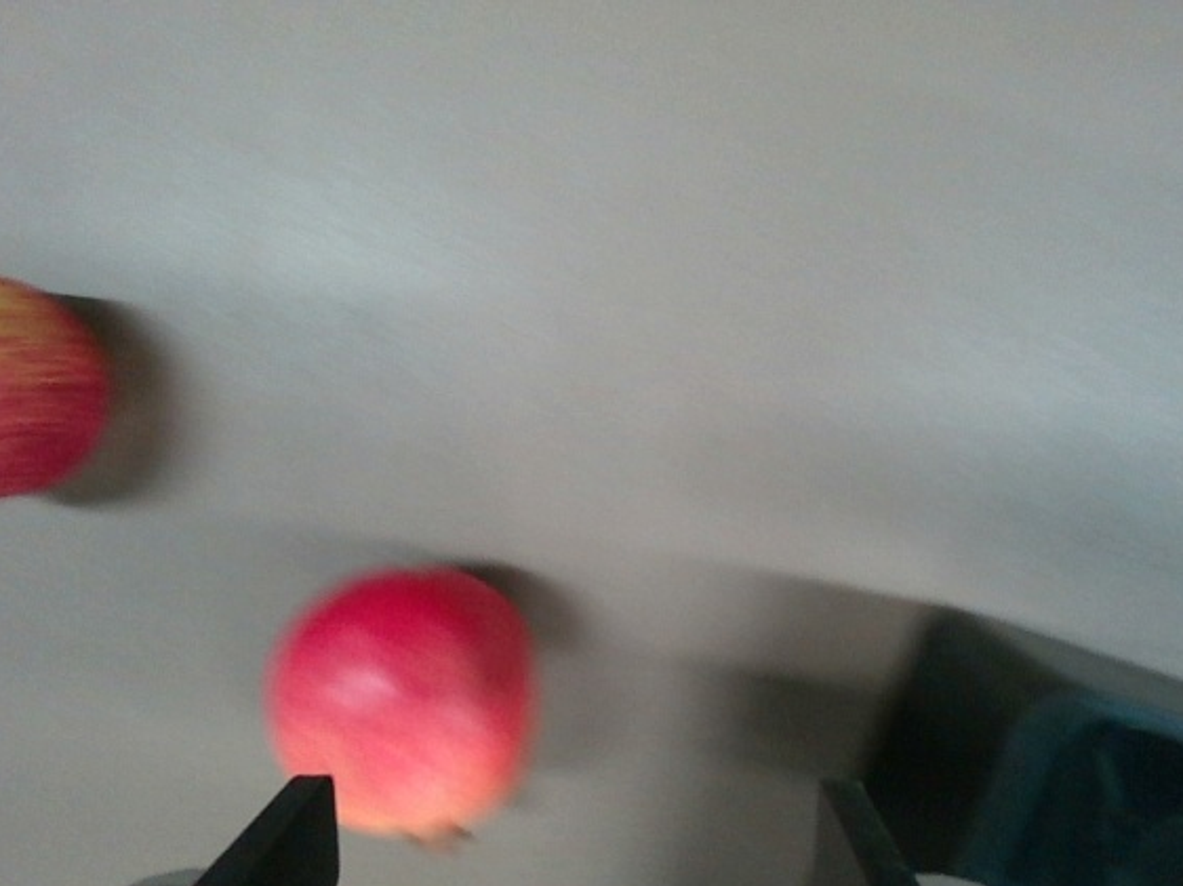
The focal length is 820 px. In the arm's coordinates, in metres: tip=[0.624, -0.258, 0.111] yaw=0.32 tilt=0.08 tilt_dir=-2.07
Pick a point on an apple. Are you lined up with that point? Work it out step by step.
Apple: pixel (28, 388)
Going straight down, the gripper lands at: (615, 654)
Error right in the picture ~ -0.160 m
Error up in the picture ~ 0.091 m
Picture right, in the arm's axes = (cos(yaw), sin(yaw)) = (cos(0.32), sin(0.32)) = (0.949, 0.315)
Picture up, in the arm's axes = (-sin(yaw), cos(yaw)) = (-0.315, 0.949)
Move = error right * picture right + error up * picture up = -0.160 * (0.949, 0.315) + 0.091 * (-0.315, 0.949) = (-0.181, 0.036) m
Goal = tip + move = (0.624, -0.258) + (-0.181, 0.036) = (0.443, -0.222) m
Distance to move = sqrt((-0.181)**2 + 0.036**2) = 0.185 m
Lined up (within 0.02 m)? 0.185 >= 0.02, so no
